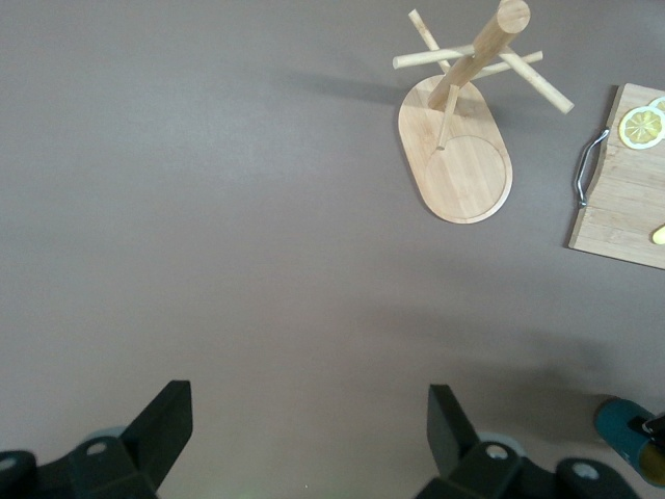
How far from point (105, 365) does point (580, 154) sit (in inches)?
32.29

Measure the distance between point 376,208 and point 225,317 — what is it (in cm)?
29.6

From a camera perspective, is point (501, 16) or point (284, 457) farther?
point (284, 457)

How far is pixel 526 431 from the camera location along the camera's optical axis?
2.150 feet

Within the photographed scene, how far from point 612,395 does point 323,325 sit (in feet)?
1.565

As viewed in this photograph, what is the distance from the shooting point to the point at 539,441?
65.7 cm

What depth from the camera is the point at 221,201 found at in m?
0.621

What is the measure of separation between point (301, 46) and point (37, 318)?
23.95 inches

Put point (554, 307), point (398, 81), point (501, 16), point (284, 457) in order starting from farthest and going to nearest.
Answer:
point (284, 457) → point (554, 307) → point (398, 81) → point (501, 16)

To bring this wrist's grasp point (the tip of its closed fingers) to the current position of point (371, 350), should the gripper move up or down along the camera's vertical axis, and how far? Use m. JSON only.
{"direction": "down", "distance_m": 0.093}

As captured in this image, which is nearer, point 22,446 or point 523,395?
point 523,395

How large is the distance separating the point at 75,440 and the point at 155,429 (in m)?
0.744

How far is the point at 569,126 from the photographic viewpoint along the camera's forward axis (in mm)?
585

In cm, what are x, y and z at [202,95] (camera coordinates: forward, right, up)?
(59.9, -20.0, 23.7)

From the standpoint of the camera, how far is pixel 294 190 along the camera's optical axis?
2.014 feet

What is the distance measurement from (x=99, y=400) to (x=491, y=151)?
751 millimetres

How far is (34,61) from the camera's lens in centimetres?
60.1

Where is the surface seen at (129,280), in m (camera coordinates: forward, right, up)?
(0.644, -0.332, -0.042)

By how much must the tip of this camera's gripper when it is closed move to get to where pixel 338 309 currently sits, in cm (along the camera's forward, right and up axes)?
(47.4, 1.4, -2.5)

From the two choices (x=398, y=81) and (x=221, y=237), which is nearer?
(x=398, y=81)

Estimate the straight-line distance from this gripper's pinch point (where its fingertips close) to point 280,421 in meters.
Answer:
0.557

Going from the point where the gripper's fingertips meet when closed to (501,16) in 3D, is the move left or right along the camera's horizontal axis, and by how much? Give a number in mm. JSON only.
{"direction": "right", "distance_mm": 135}

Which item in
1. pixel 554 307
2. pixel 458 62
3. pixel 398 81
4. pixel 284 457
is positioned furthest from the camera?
pixel 284 457

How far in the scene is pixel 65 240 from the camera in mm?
639

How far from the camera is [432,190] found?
1.964 ft

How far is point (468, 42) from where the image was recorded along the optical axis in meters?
0.575

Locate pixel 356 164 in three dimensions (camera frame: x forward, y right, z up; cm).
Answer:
(60.5, 3.2, 13.4)
